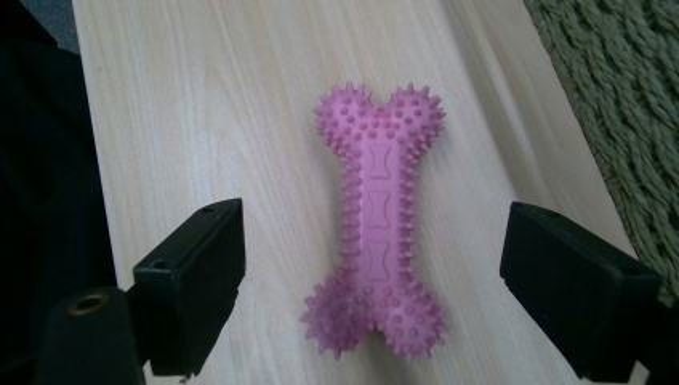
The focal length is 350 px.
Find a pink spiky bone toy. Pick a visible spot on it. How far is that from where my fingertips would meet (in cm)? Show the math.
Where the fingertips would meet: pixel (366, 212), depth ≈ 11.2 cm
Pink spiky bone toy: pixel (373, 297), depth ≈ 13.6 cm
Forward = object depth − fingertip depth = 13.6 − 11.2 = 2.4 cm
Right of the fingertips ≈ 0.5 cm
Down from the fingertips ≈ 3.5 cm
Straight-line distance = √(forward² + right² + down²) = √(2.4² + 0.5² + 3.5²) = 4.3 cm
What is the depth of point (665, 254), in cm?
14.7
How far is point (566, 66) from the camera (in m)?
0.174
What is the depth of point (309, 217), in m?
0.172
